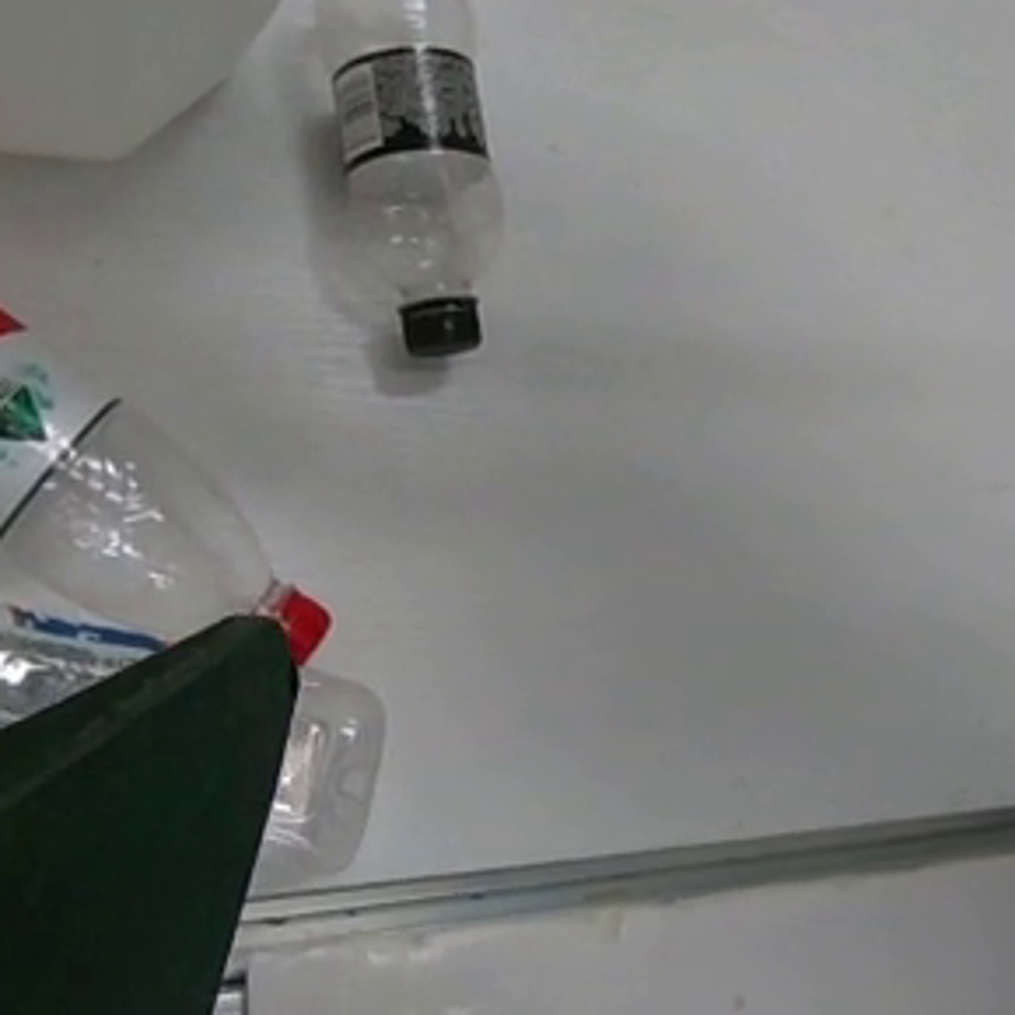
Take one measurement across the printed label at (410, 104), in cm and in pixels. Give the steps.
Real size ≈ 5.5 cm
Endpoints: (336, 112), (479, 98)
Size in the image = √((479 - 336)² + (112 - 98)²) = 144 px
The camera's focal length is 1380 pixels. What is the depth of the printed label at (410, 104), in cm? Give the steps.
Distance = focal length · real size / size in the image = 1380 · 5.5 / 144 = 52.7 cm
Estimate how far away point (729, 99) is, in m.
0.66
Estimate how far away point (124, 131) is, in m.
0.49
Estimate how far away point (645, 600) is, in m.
0.58
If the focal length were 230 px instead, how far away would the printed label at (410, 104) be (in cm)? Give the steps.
Distance = focal length · real size / size in the image = 230 · 5.5 / 144 = 8.8 cm
